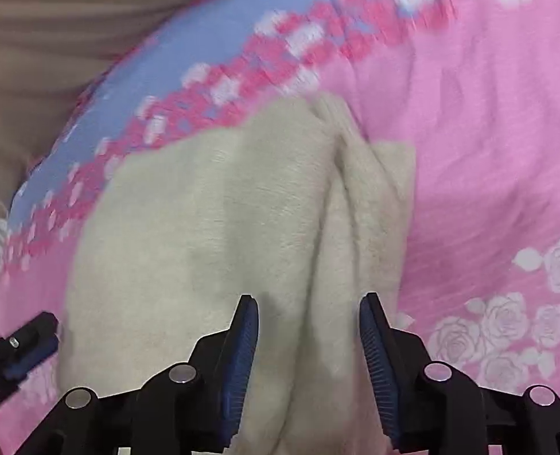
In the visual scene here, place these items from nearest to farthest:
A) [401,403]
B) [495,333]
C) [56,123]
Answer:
1. [401,403]
2. [495,333]
3. [56,123]

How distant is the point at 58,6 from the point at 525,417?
2.180ft

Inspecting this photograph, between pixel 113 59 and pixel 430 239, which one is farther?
pixel 113 59

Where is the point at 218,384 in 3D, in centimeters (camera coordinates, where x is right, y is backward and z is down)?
(-1.6, -8.1, 3.9)

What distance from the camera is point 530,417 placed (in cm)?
5.7

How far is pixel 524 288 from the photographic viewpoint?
13.7 cm

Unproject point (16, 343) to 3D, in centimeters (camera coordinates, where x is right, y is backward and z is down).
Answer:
(-18.8, -18.9, 8.3)

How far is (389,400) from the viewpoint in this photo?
3.05 inches

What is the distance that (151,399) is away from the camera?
7.1 cm

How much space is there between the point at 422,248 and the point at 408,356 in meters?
0.10

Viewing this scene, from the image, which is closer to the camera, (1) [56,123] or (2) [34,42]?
(2) [34,42]

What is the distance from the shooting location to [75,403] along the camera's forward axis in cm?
6.8

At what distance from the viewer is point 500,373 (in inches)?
5.10

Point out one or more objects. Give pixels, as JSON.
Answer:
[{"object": "garment", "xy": [202, 234]}]

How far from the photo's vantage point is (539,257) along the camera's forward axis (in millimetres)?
137

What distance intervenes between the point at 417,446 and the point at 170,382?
0.198 ft

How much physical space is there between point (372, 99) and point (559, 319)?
181mm

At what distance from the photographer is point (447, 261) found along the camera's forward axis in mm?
164
